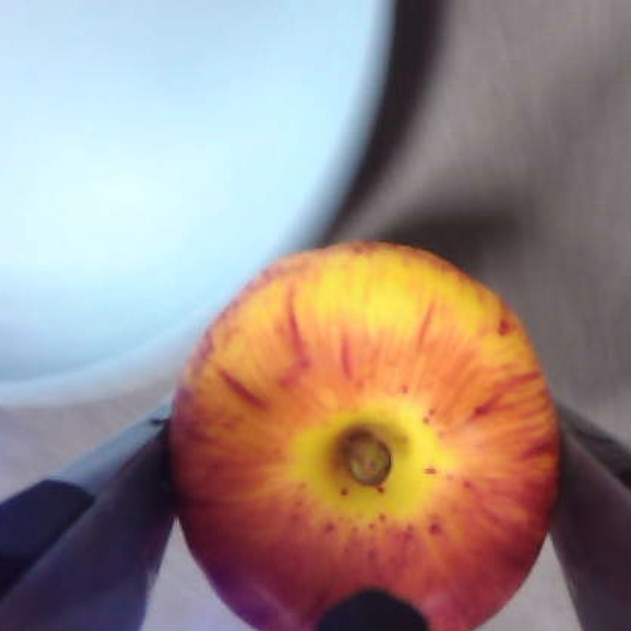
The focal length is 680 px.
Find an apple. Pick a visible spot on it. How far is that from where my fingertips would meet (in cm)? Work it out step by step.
Where the fingertips would meet: at (361, 417), depth ≈ 13.4 cm
Apple: at (365, 439), depth ≈ 10.5 cm
Ahead = object depth - fingertip depth = 10.5 - 13.4 = -2.9 cm
Right of the fingertips ≈ 0.1 cm
Down from the fingertips ≈ -0.2 cm
Straight-line distance = sqrt(ahead^2 + right^2 + down^2) = sqrt((-2.9)^2 + 0.1^2 + (-0.2)^2) = 2.9 cm
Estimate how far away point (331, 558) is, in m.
0.10
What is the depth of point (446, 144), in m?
0.18
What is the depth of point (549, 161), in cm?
17.3
